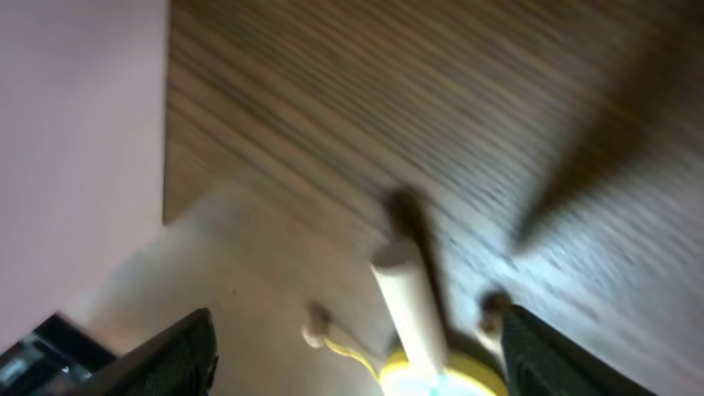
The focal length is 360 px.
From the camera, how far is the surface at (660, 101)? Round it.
The surface at (660, 101) sits about 7 centimeters away.

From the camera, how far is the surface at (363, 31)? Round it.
The surface at (363, 31) sits about 9 centimeters away.

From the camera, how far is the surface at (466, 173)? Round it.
The surface at (466, 173) sits about 10 centimeters away.

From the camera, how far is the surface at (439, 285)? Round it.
The surface at (439, 285) sits about 12 centimeters away.

